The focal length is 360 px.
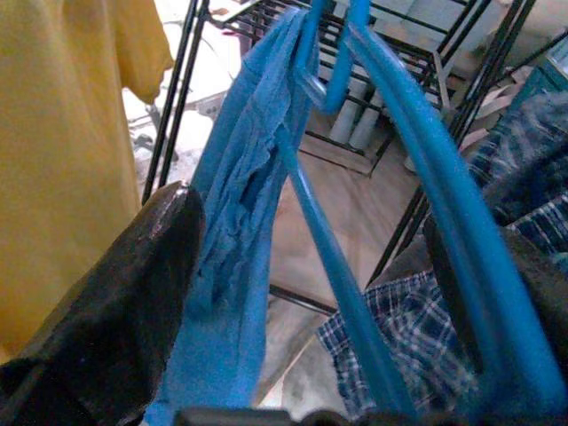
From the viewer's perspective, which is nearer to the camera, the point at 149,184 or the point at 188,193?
the point at 188,193

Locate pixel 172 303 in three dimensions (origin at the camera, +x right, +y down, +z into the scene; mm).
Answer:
(-23, 19, 75)

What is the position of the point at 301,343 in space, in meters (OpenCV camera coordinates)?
(0.042, 0.301, 0.821)

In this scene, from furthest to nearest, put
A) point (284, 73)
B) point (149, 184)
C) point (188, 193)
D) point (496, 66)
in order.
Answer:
1. point (149, 184)
2. point (496, 66)
3. point (284, 73)
4. point (188, 193)

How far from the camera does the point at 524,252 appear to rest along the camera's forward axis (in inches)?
2.87

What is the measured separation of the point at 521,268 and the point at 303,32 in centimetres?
14.0

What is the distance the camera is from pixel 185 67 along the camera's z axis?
2.395 ft

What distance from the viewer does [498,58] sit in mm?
659

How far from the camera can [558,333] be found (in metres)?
0.06

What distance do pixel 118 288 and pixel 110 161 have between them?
28.7 centimetres

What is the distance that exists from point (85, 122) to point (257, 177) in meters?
0.17

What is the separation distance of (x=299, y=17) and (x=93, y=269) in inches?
5.85

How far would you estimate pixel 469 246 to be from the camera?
6.2 cm

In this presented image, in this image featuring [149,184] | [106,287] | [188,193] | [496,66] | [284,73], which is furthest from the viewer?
[149,184]

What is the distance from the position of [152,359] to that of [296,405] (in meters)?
0.76

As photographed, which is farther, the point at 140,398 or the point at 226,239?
the point at 226,239

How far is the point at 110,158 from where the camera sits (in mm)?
313

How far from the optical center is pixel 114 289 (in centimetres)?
6.0

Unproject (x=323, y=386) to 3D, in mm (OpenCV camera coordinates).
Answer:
(87, 375, 767)

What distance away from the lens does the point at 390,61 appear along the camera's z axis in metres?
0.08

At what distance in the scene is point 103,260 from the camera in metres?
0.07

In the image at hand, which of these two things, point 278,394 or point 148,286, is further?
point 278,394

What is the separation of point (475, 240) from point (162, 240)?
0.190 ft
